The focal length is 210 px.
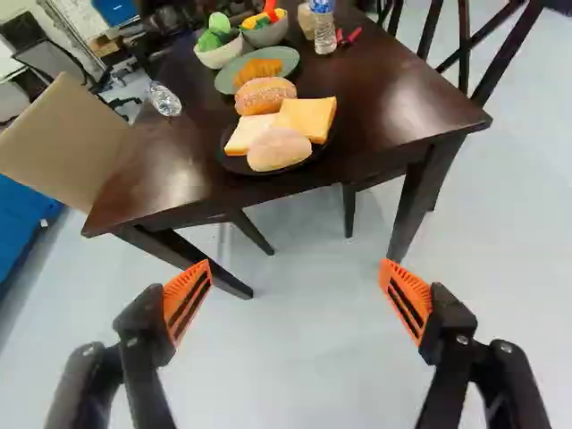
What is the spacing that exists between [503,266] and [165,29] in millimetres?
3508

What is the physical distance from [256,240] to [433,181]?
2.406ft

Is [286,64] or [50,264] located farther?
[50,264]

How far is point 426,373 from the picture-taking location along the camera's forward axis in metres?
0.790

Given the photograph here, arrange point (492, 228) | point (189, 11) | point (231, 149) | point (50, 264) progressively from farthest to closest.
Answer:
point (189, 11), point (50, 264), point (492, 228), point (231, 149)

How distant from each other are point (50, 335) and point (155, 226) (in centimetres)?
137.9

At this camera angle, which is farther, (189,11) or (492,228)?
(189,11)

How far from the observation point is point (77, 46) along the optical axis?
9.238 feet

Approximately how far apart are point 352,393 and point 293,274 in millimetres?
511

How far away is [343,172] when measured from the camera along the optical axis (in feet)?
1.306

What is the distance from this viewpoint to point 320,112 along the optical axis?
1.355 ft

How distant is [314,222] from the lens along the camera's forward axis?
1184 mm

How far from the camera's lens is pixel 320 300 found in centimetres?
97.5

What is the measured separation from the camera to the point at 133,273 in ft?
3.944

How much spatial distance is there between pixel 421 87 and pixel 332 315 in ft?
2.783

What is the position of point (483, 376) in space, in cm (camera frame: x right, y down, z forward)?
(9.4, 7.6, 10.5)

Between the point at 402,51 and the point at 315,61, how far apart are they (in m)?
0.228

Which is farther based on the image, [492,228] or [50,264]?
[50,264]

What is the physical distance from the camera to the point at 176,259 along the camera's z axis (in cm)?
61.5

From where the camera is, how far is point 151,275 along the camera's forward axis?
3.830ft

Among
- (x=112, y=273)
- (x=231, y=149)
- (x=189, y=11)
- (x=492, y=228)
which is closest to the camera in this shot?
(x=231, y=149)

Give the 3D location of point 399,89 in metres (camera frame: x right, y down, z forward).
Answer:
(0.222, -0.288, 0.460)

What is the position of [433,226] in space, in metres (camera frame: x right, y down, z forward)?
(0.672, 0.012, 1.048)
